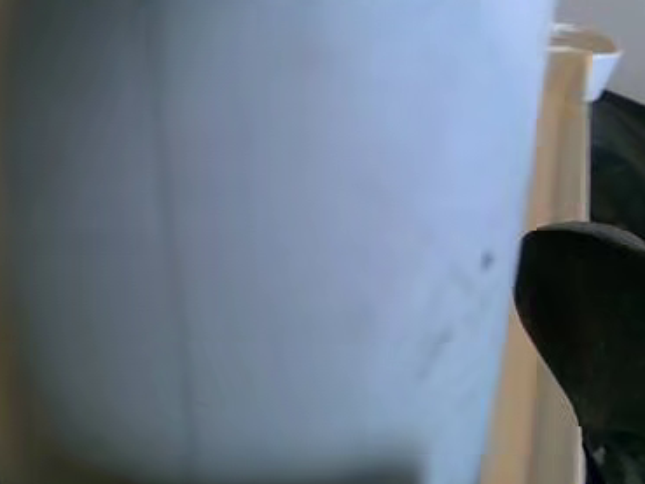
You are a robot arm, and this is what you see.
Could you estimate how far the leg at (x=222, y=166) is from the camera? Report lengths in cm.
4.7 cm.

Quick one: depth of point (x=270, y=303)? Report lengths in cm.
5.3 cm.

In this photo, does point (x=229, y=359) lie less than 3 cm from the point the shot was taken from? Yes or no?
No.

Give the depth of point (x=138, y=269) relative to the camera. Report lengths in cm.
5.0 cm.

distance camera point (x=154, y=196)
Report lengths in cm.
4.8 cm.

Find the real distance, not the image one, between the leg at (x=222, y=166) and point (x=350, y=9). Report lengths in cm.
1.3 cm.

